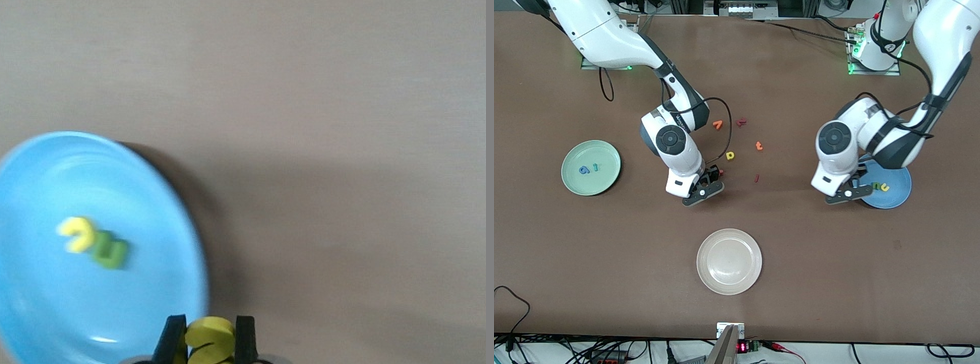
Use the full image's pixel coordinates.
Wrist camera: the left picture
Query: From where this photo was taken, how far away is the blue plate at x=30, y=298 (centimetres)?
Result: roughly 30.8 cm
Query: What's the depth of point x=294, y=161 in this frame (centimetres)?
Result: roughly 23.4 cm
Query: Which would the camera see as farther away: point x=228, y=65 or point x=418, y=90?
Result: point x=228, y=65
